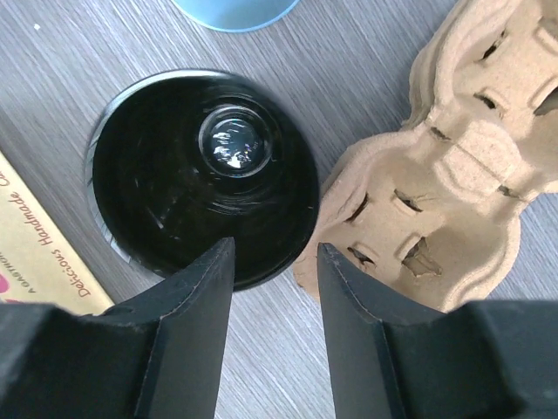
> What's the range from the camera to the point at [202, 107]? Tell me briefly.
Depth: 155mm.
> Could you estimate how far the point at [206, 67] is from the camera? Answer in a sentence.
It's about 226mm away.
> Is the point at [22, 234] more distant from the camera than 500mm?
no
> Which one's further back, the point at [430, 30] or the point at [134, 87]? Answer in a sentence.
The point at [430, 30] is deeper.
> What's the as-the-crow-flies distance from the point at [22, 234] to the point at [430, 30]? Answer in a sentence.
I get 315mm.
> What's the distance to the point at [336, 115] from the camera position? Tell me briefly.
About 227mm from the camera.
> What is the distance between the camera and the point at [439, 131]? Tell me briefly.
Estimated at 166mm.
